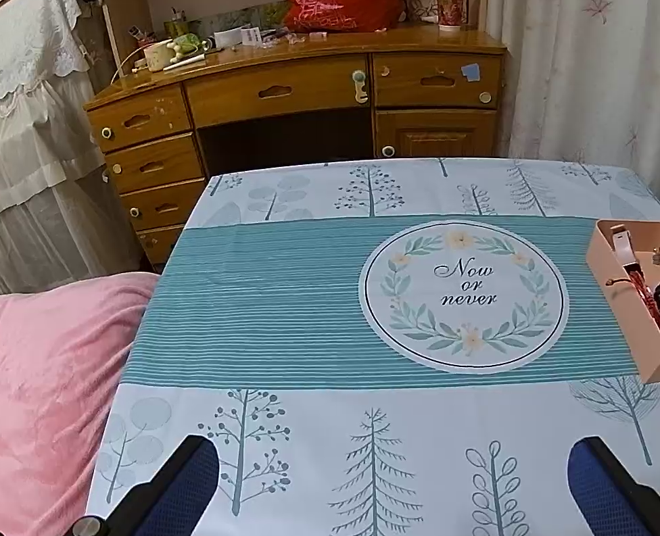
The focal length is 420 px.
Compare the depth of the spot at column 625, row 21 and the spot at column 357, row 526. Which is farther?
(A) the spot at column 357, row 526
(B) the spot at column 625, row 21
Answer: (B)
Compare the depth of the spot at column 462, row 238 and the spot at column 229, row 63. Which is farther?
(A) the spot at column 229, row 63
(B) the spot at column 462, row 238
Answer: (A)
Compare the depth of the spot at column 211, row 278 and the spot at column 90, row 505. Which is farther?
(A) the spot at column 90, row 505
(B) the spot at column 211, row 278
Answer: (B)
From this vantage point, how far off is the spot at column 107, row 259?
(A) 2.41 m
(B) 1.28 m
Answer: (B)
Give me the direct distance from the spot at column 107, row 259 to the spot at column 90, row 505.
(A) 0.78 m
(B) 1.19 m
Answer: (B)
